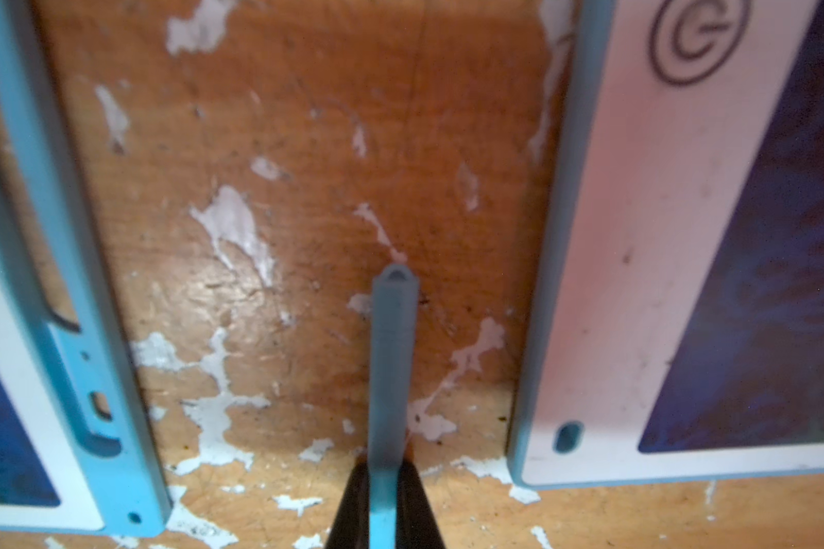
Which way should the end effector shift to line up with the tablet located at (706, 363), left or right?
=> Right, as far as I can tell.
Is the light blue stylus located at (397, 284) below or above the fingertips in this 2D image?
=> The light blue stylus located at (397, 284) appears above the fingertips in the 2D image.
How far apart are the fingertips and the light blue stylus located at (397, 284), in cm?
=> It measures 6.0 centimetres.
